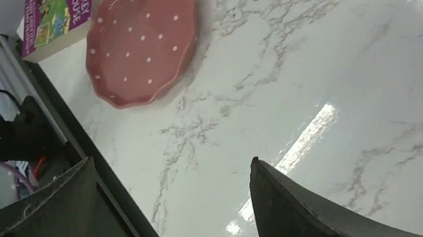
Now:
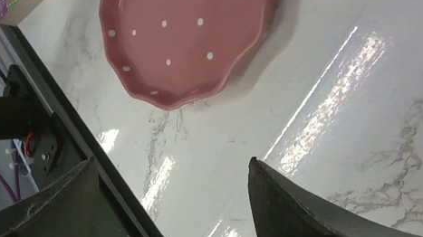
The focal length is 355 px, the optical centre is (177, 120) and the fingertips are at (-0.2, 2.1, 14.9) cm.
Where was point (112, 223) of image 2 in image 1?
out of view
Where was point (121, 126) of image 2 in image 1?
[137, 156]
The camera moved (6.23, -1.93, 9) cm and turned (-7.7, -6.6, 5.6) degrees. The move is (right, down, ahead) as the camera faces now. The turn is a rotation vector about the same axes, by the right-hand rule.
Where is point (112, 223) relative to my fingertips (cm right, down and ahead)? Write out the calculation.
In image 1: out of view, so can't triangulate
Estimated depth ≈ 39.1 cm
Right of the camera ≈ -7.2 cm
Down from the camera ≈ 11.5 cm
From the fingertips = (right, down, depth) - fingertips = (-7.2, 11.5, 39.1) - (-0.2, 2.1, 14.9) = (-7.0, 9.4, 24.2) cm
Would the fingertips close on that exact spot? no
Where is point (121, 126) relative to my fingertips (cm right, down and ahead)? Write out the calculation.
In image 1: (137, 156)
Lens distortion: small
Corrected for the turn = (137, 156) rotated by (7.7, 6.6, -5.6) degrees = (179, 110)
Shift in x = 179 - 121 = 58 px
Pixels from centre = 179 - 177 = 2 px
Depth = (focal length · move right - pixels from centre · move ahead) / shift = (355 · 6.23 - 2 · 9) / 58 = (2211.65 - 18) / 58 = 2193.65 / 58 = 37.8 cm
Right of the camera = (x - centre x) · depth / focal length = (121 - 177) · 37.8 / 355 = -6.0 cm
Down from the camera = (y - centre y) · depth / focal length = (126 - 120) · 37.8 / 355 = 0.6 cm
From the fingertips = (right, down, depth) - fingertips = (-6.0, 0.6, 37.8) - (-0.2, 2.1, 14.9) = (-5.8, -1.5, 22.9) cm
Would the fingertips close on that exact spot? no
